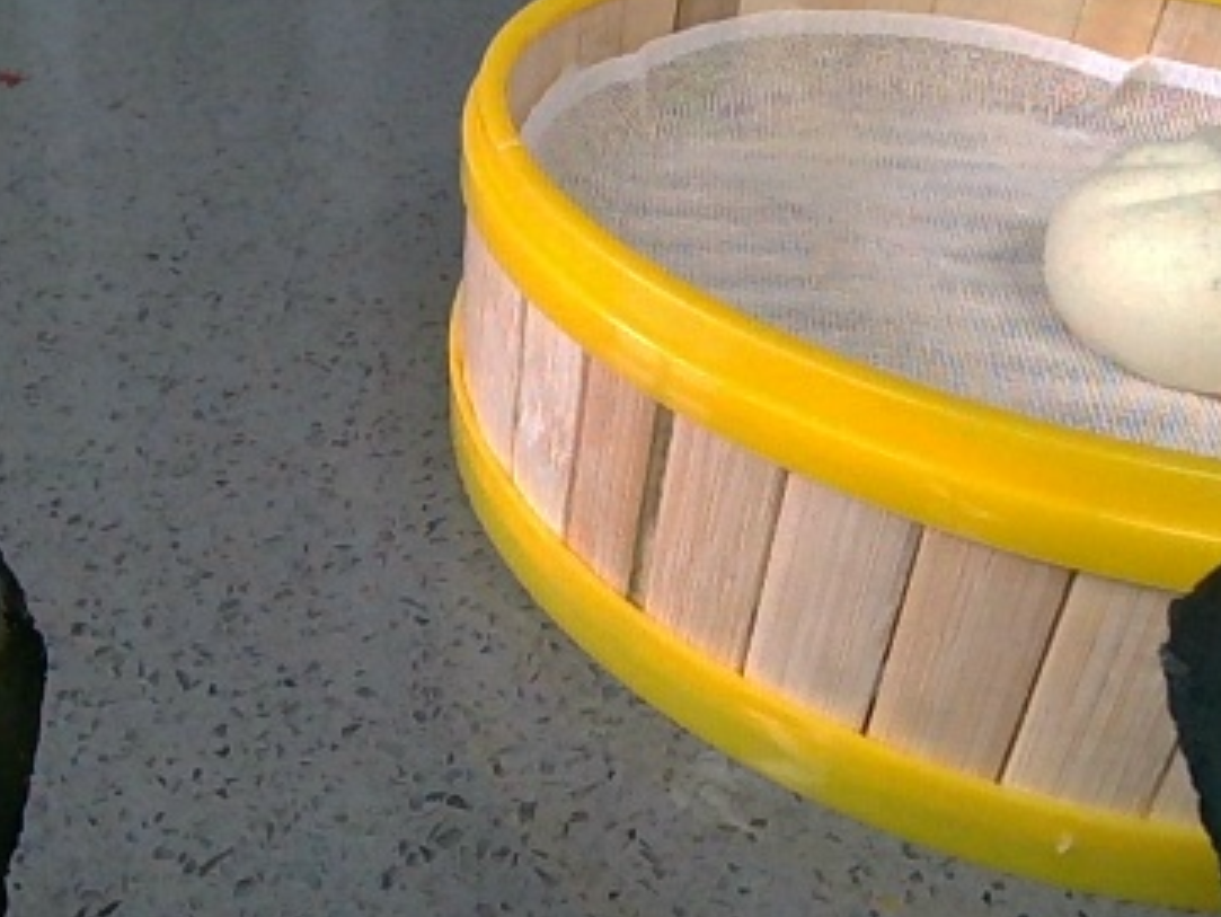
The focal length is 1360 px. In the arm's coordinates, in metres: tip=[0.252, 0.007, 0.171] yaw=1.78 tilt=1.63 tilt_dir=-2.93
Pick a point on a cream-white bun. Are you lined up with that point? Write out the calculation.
Cream-white bun: at (1212, 258)
Going straight down, the gripper lands: below the picture
Offset right in the picture ≈ 0.117 m
Offset up in the picture ≈ 0.129 m
Picture right, in the arm's axes = (cos(yaw), sin(yaw)) = (cos(1.78), sin(1.78)) = (-0.208, 0.978)
Picture up, in the arm's axes = (-sin(yaw), cos(yaw)) = (-0.978, -0.208)
Move = offset right × picture right + offset up × picture up = 0.117 × (-0.208, 0.978) + 0.129 × (-0.978, -0.208) = (-0.150, 0.088) m
Goal = tip + move = (0.252, 0.007) + (-0.150, 0.088) = (0.102, 0.095) m
Length of the move = √((-0.150)² + 0.088²) = 0.174 m
Lined up (within 0.02 m)? 0.174 ≥ 0.02, so no
